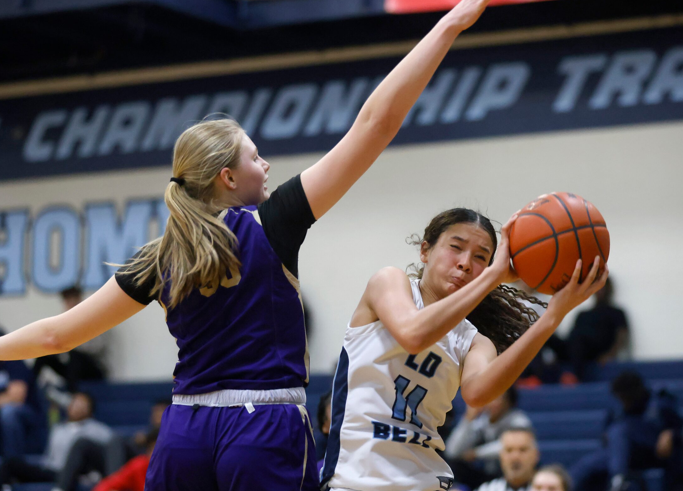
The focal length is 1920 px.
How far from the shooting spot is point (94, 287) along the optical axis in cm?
2436

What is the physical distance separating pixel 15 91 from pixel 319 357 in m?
6.51

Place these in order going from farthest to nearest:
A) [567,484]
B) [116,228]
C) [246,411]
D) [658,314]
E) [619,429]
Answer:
[116,228], [658,314], [619,429], [567,484], [246,411]

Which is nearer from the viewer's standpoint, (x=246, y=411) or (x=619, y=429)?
(x=246, y=411)

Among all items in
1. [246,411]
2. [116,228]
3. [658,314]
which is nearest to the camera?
[246,411]

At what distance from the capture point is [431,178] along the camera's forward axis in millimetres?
22063

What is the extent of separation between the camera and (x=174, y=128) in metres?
24.2

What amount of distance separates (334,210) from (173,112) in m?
2.82

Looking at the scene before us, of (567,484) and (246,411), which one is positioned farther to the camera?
(567,484)

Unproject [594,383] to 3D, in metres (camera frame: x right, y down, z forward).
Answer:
(2.42, 1.32, 18.40)

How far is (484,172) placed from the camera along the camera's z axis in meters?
21.6

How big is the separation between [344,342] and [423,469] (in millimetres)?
526

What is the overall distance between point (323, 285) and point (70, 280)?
12.5 feet

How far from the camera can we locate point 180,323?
4960 millimetres

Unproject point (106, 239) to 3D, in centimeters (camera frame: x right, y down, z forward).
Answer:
(-298, -7, 2445)

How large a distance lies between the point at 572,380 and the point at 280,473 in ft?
47.0

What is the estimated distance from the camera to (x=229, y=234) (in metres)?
4.76

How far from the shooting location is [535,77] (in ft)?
69.7

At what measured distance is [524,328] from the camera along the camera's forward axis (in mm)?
5967

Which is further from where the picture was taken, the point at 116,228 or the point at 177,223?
the point at 116,228

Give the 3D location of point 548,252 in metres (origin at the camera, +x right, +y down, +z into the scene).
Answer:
(0.53, 0.02, 4.90)

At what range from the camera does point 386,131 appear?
15.5 feet

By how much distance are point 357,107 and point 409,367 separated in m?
17.1
